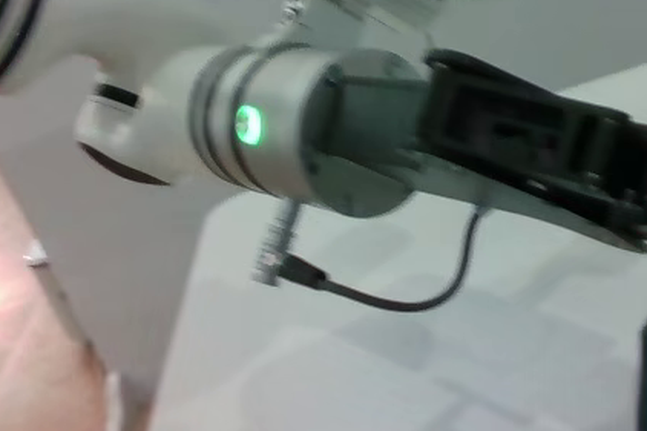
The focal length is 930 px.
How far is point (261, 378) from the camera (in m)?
0.439
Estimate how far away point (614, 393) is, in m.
0.361
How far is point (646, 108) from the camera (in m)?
0.597
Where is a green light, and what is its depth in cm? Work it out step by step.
Location: (250, 128)
Opposite edges: (249, 105), (249, 144)
Size in pixels = 144 - 105 = 39 px
Actual size: about 1.3 cm
Distance from the camera = focal length * actual size / size in pixels = 930 * 1.3 / 39 = 31.0 cm
